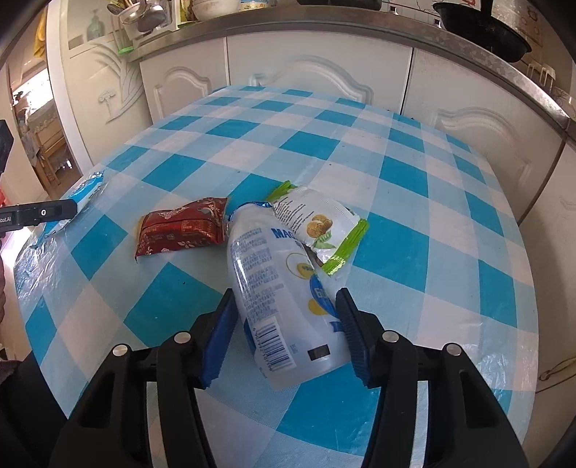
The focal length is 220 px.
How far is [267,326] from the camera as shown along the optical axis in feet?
0.28

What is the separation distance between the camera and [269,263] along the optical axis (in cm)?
9.7

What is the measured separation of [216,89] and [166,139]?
337 mm

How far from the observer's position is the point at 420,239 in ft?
0.53

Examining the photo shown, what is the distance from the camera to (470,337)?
105 mm

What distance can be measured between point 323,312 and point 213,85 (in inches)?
24.58

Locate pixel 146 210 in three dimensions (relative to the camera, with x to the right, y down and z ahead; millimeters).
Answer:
(-129, -22, 175)

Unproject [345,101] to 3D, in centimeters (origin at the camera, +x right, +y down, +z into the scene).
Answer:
(11.5, -26.7, 38.3)

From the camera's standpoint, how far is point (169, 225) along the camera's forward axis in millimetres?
137

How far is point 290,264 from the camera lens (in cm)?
9.9

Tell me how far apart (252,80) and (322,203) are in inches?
18.48

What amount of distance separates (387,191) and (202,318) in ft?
0.62

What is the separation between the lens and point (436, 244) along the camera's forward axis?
0.517 ft

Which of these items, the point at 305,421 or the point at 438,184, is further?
the point at 438,184

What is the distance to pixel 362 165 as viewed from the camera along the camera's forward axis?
0.22 metres

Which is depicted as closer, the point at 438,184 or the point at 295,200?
the point at 295,200

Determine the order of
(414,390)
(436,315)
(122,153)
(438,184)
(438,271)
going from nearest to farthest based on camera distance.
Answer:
(414,390)
(436,315)
(438,271)
(438,184)
(122,153)

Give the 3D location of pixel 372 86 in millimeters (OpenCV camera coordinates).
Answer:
(167, -295, 354)

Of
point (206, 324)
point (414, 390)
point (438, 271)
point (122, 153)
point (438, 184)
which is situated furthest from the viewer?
point (122, 153)

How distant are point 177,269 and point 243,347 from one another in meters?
0.07

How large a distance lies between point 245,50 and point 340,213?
1.630 ft

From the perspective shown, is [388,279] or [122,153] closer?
[388,279]

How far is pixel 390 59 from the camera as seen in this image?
0.29 m
